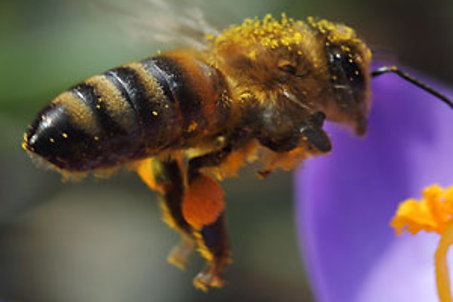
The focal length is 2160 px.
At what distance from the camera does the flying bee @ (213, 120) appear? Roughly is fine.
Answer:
Approximately 8 centimeters.
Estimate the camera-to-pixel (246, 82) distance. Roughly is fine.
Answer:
It's roughly 8 centimeters from the lens.
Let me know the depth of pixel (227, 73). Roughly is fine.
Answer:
Around 8 centimeters.
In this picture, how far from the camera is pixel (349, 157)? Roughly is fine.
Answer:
The depth is 9 centimeters.
